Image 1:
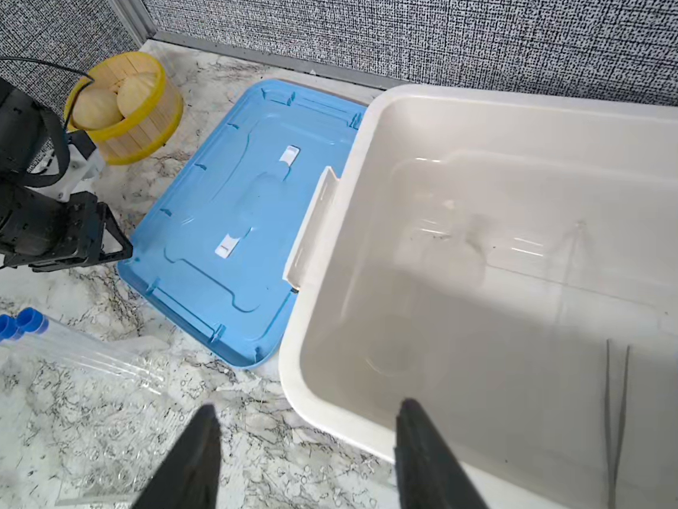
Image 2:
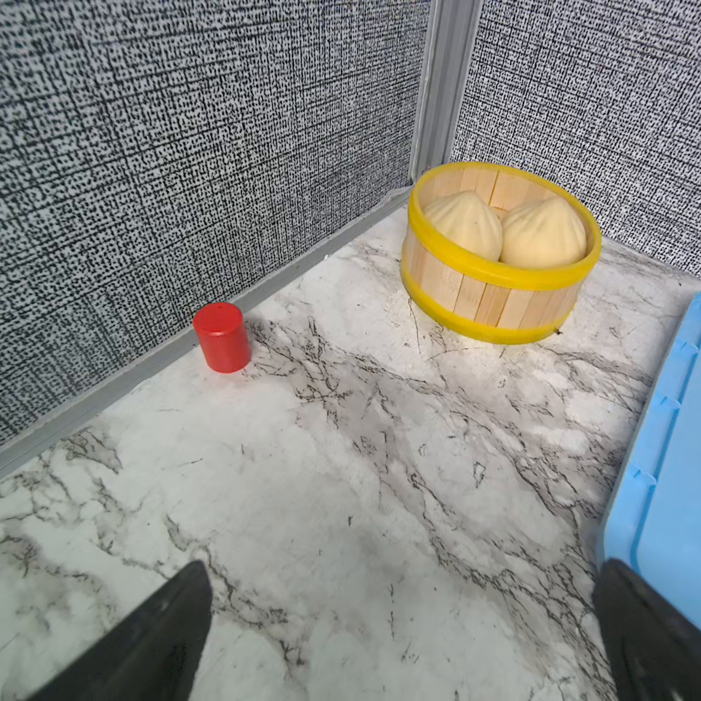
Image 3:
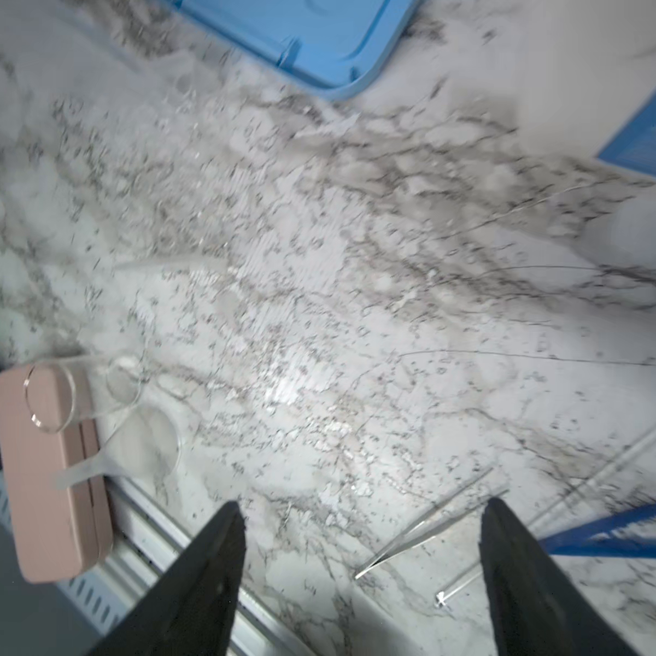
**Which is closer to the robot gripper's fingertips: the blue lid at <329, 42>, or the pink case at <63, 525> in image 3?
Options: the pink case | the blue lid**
the blue lid

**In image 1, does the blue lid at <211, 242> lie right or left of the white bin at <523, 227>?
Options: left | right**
left

